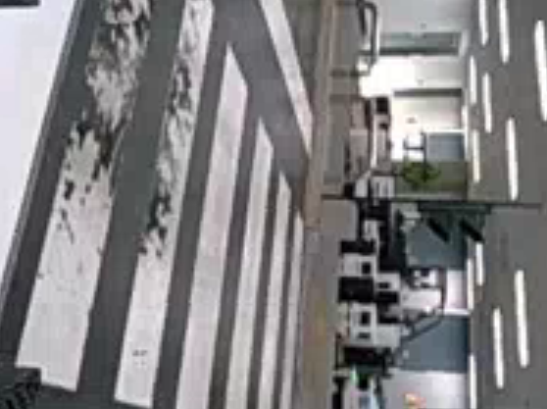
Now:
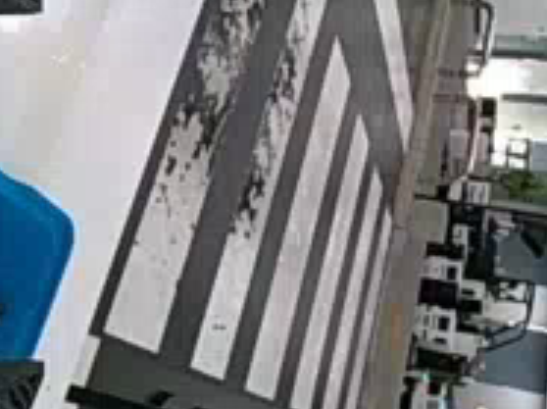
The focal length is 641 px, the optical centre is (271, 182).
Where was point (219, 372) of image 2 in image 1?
[145, 400]
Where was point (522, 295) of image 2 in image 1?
[434, 281]
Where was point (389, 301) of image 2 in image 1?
[310, 304]
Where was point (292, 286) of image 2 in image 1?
[212, 301]
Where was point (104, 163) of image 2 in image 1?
out of view
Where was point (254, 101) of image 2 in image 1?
[151, 115]
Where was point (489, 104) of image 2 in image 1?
[383, 101]
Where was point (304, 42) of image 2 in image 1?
[196, 51]
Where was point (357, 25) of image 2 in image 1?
[248, 32]
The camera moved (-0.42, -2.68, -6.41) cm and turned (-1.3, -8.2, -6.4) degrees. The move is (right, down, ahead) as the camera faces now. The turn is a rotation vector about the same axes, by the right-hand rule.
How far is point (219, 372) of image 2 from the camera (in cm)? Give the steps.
In image 1: (145, 400)
Lens distortion: small
Corrected for the turn = (145, 400) rotated by (1.3, 8.2, 6.4) degrees = (217, 370)
Shift in x = 217 − 219 = -2 px, too small to triangulate
Depth by eye ≈ 297.2 cm
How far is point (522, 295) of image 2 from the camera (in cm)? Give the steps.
In image 1: (434, 281)
Lens distortion: small
Corrected for the turn = (434, 281) rotated by (1.3, 8.2, 6.4) degrees = (523, 294)
Shift in x = 523 − 522 = 1 px, too small to triangulate
Depth by eye ≈ 1119.6 cm
